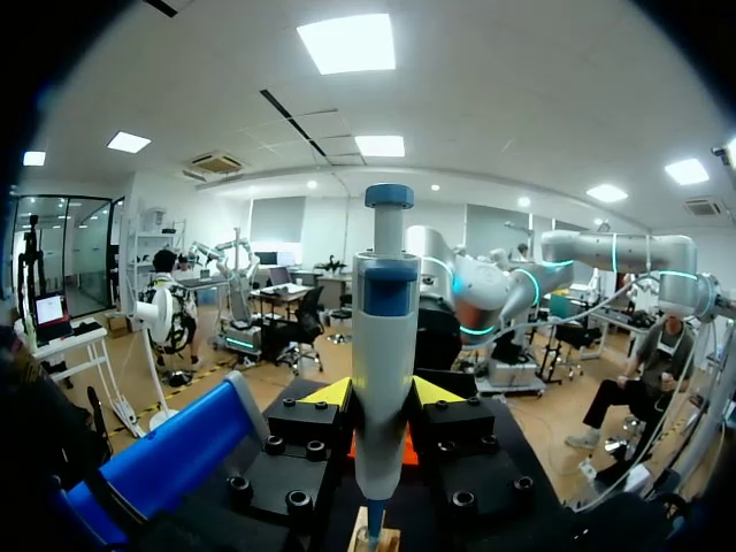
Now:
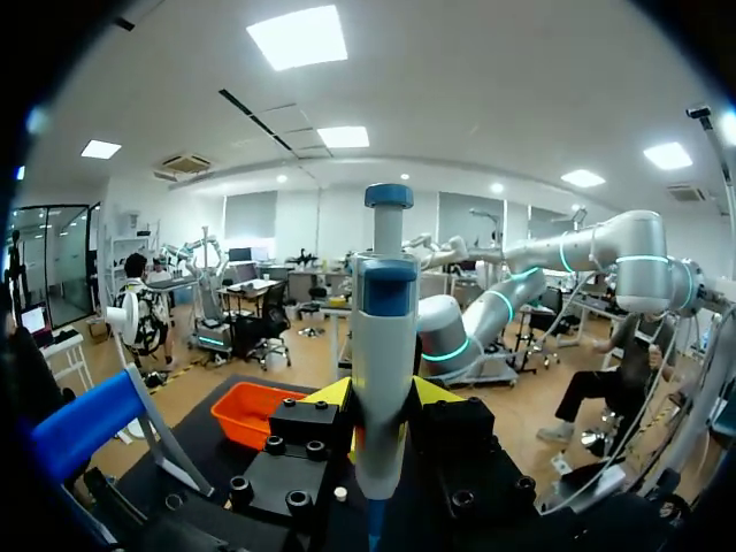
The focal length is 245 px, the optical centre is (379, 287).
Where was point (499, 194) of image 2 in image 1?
[526, 208]
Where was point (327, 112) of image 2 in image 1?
[367, 120]
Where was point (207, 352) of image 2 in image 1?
[235, 354]
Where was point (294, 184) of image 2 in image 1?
[324, 191]
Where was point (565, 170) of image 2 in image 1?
[590, 185]
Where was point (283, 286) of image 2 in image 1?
[319, 292]
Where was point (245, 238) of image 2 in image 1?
[271, 242]
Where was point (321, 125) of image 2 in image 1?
[359, 133]
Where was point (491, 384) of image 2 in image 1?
[520, 394]
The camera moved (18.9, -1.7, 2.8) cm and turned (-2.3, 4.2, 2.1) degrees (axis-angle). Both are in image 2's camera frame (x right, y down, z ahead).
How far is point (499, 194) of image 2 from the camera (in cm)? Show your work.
Same point in image 1: (526, 208)
Lens distortion: too large to triangulate
Depth by eye ≈ 450.6 cm
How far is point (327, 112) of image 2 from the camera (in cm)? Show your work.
Same point in image 1: (367, 120)
Lens distortion: too large to triangulate
Depth by eye ≈ 200.8 cm
